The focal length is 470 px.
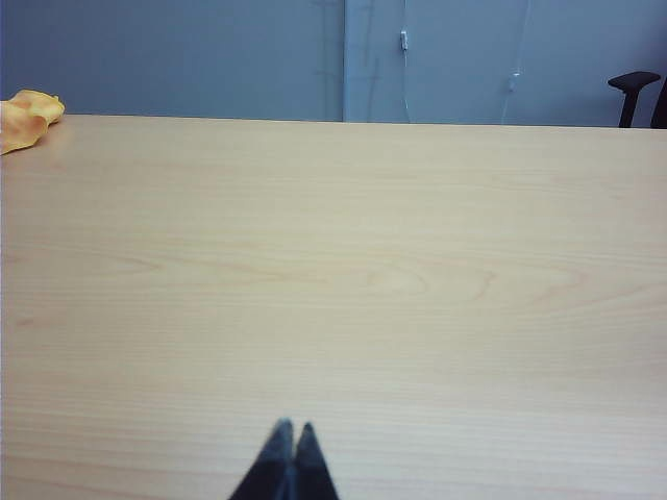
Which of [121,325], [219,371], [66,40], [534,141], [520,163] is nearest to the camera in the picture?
[219,371]

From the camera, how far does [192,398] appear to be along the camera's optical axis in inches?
10.95

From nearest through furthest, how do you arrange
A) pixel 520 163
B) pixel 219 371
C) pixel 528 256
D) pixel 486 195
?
pixel 219 371, pixel 528 256, pixel 486 195, pixel 520 163

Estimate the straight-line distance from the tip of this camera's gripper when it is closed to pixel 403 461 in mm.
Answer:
171

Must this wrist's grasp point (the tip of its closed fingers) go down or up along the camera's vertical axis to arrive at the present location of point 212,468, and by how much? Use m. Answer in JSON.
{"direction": "down", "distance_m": 0.072}

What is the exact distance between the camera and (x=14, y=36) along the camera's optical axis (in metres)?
1.653

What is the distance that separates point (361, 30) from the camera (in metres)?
1.692

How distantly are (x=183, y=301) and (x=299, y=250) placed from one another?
10.7 centimetres

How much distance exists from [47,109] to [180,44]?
113.4 cm

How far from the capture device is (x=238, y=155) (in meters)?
0.596

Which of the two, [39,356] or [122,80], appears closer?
[39,356]

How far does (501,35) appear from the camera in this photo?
67.44 inches

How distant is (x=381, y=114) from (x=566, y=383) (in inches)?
66.56

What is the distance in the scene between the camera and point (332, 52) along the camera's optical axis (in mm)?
1731

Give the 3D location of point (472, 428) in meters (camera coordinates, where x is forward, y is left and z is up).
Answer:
(0.262, -0.072, -0.098)

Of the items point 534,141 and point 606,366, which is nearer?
point 606,366

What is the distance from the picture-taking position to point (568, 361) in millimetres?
305

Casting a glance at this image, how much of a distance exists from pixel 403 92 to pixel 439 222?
4.874ft

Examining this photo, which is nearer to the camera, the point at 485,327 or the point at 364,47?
the point at 485,327

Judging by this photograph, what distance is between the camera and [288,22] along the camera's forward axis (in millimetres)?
1670

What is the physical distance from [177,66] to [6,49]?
1.966ft

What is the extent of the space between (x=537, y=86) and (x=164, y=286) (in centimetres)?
181.8

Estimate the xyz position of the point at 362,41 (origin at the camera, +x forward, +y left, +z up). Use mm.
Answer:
(1711, -71, 758)

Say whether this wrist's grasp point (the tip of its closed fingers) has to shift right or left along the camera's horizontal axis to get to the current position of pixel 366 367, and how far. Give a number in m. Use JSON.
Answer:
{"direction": "right", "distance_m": 0.024}

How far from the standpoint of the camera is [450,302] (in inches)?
13.95

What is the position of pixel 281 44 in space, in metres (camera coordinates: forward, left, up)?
(1.709, 0.217, 0.745)

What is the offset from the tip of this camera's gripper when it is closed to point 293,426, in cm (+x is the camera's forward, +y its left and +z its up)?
(16.8, 1.8, -5.9)
